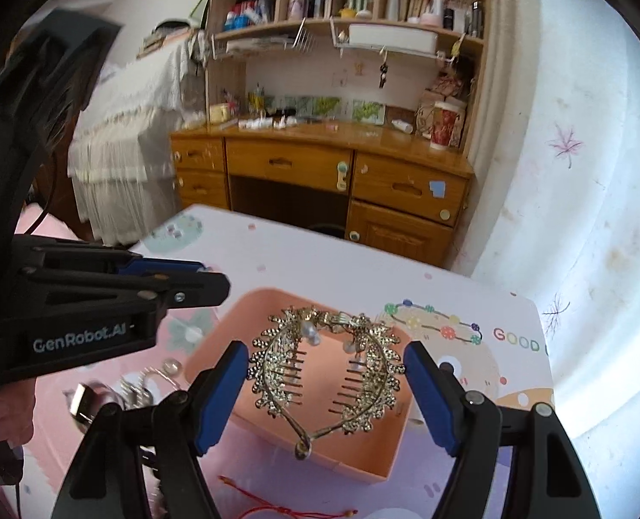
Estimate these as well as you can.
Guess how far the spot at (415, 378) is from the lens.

Around 8.8 centimetres

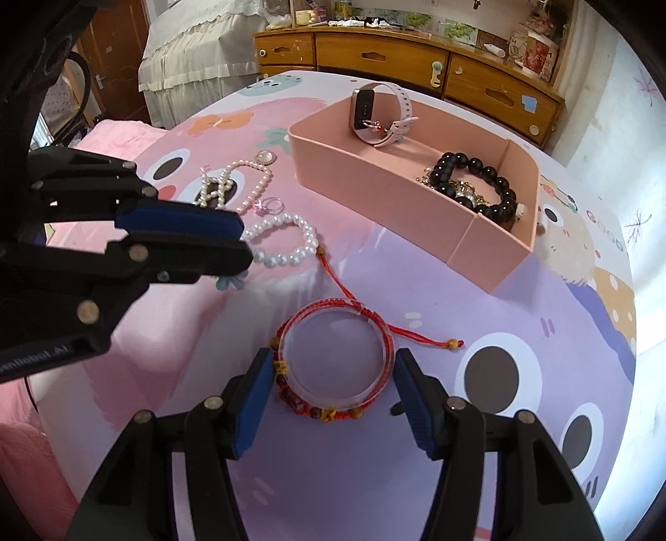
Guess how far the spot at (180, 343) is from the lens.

Around 13.3 centimetres

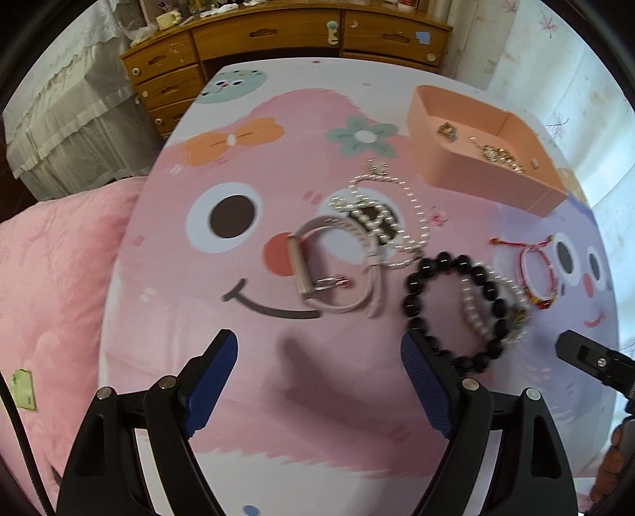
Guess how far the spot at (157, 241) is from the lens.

Around 18.0 centimetres

